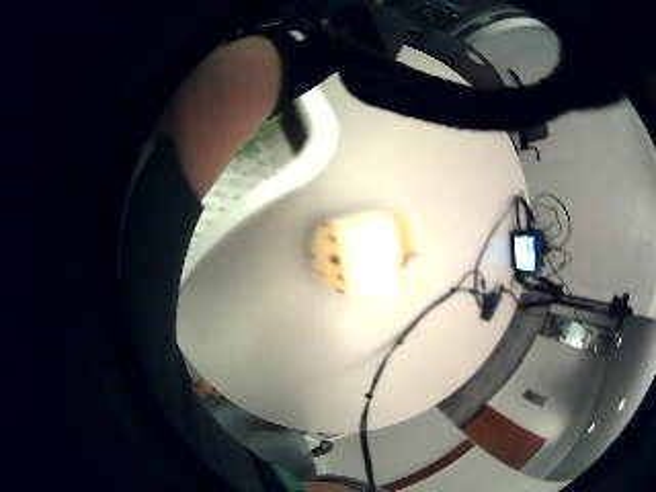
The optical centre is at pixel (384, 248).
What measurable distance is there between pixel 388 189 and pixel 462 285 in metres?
0.242

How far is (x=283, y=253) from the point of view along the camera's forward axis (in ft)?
0.661

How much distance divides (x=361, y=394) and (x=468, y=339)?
0.919ft

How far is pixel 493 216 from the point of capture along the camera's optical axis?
352 mm

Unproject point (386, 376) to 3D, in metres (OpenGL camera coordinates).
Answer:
(0.003, -0.256, -0.271)

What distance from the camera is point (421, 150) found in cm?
26.6

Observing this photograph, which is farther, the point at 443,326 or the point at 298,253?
the point at 443,326

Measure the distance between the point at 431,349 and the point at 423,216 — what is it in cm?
27.1

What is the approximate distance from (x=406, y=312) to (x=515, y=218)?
42.2 cm

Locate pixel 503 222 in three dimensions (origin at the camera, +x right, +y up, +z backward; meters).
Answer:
(0.313, 0.068, -0.368)

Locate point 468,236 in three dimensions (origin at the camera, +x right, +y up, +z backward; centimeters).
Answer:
(17.3, 2.3, -31.9)

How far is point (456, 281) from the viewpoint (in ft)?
1.028

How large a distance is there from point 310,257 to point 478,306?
1.201ft

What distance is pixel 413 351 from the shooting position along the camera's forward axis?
0.288 m

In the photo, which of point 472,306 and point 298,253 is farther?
point 472,306

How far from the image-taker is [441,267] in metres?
0.296

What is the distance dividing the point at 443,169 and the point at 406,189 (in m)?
0.102

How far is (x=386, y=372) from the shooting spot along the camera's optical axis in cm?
27.1

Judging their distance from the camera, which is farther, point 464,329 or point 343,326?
point 464,329

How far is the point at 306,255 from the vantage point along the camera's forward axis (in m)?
0.208

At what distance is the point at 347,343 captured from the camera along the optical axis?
0.241 meters
